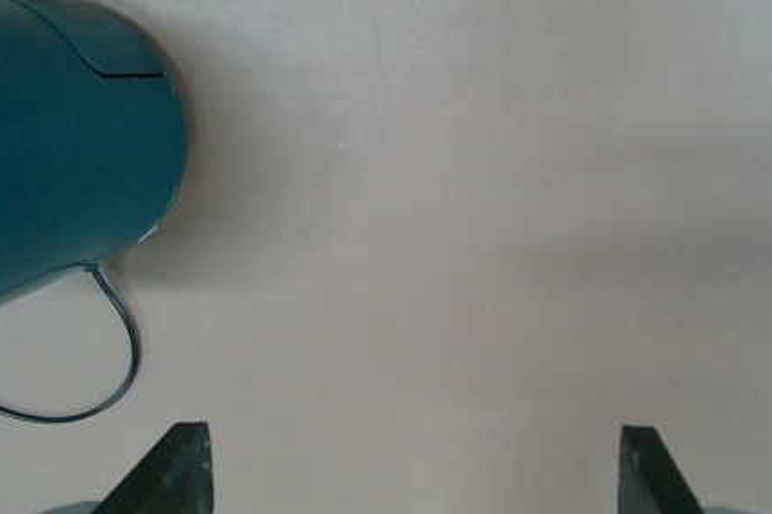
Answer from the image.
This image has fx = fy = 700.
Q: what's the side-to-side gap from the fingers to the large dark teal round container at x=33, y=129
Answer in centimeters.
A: 23.3 cm to the left
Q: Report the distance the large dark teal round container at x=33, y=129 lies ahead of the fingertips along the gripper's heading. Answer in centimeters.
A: About 23.6 cm
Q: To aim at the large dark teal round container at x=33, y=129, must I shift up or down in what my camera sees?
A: Up
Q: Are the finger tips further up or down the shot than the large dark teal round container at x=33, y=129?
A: Down
